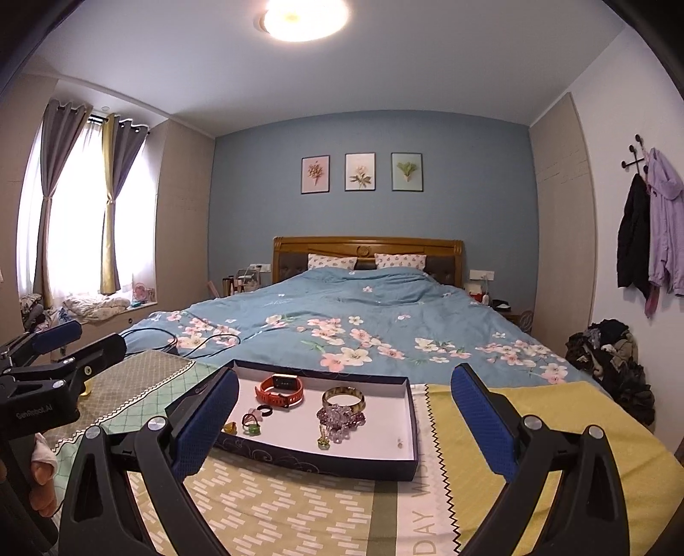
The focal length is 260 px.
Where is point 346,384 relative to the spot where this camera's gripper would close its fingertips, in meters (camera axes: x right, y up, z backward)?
(0.004, -0.102, -0.269)

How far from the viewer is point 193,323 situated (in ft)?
3.403

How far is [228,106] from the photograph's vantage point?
1.937 m

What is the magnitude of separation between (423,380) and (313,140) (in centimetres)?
262.8

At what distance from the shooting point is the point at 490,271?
2.236 m

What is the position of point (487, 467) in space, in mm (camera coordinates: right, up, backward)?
(158, -187, -209)

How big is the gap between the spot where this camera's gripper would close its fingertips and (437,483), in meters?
0.193

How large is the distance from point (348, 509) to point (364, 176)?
8.400ft

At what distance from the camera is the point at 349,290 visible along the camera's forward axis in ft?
5.727

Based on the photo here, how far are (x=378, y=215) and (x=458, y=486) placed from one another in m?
2.397

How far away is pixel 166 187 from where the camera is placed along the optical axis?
2027mm

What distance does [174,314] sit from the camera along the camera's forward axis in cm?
108.0

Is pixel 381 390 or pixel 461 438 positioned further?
pixel 381 390

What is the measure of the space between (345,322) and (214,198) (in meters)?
2.633

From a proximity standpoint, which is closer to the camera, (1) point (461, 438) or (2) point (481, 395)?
(2) point (481, 395)

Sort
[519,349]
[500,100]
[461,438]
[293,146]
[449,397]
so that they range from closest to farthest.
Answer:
[461,438], [449,397], [519,349], [500,100], [293,146]

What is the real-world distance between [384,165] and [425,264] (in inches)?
40.99

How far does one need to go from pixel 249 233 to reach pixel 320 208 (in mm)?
835

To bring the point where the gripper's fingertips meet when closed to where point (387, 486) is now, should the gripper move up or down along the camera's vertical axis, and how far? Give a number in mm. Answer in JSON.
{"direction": "down", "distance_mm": 150}

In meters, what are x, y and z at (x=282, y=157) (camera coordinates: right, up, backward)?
(-0.648, 1.484, -2.482)

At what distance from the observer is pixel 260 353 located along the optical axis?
660 mm

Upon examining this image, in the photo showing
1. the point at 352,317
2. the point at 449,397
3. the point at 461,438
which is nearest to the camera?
the point at 461,438

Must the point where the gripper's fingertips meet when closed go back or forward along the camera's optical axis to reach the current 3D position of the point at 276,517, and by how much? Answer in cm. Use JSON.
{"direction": "forward", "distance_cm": 3.4}

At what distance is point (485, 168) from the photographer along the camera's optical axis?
6.830ft

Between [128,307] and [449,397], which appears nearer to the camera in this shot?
[449,397]

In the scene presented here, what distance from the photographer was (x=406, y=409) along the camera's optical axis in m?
0.343

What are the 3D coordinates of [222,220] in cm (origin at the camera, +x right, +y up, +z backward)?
(-140.6, 87.4, -273.0)
